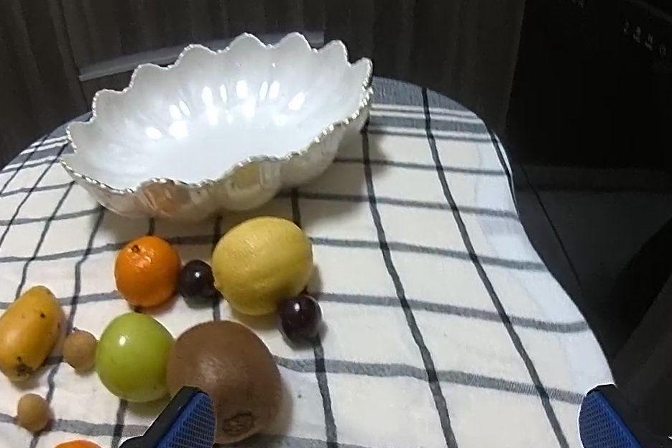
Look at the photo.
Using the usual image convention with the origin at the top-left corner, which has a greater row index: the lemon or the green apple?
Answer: the green apple
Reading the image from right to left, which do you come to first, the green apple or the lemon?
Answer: the lemon
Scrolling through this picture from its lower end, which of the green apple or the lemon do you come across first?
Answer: the green apple
